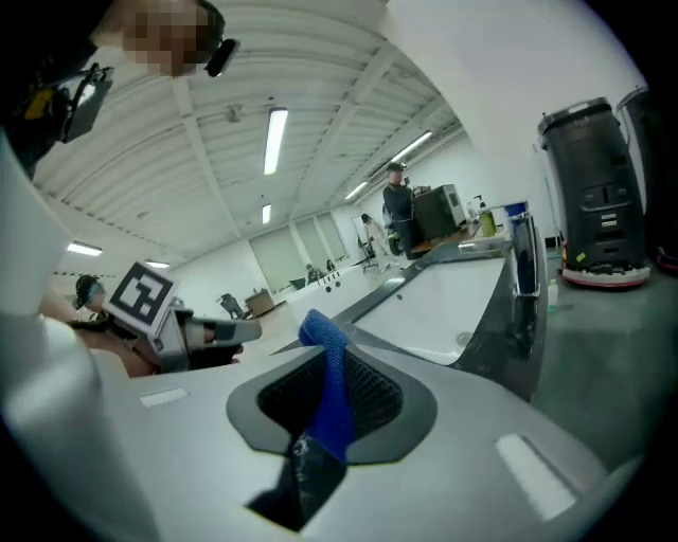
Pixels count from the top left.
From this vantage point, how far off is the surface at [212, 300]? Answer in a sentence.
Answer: From the viewpoint of this photo, the surface at [212, 300] is 403.5 centimeters away.
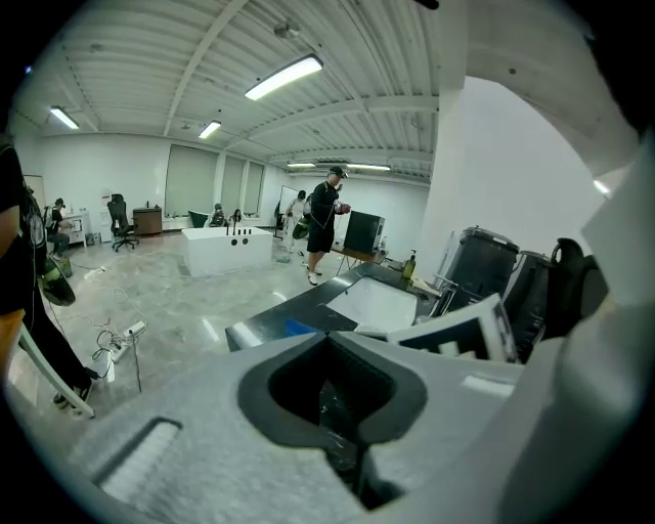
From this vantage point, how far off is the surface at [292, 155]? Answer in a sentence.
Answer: From the viewpoint of this photo, the surface at [292, 155] is 445.3 centimeters away.
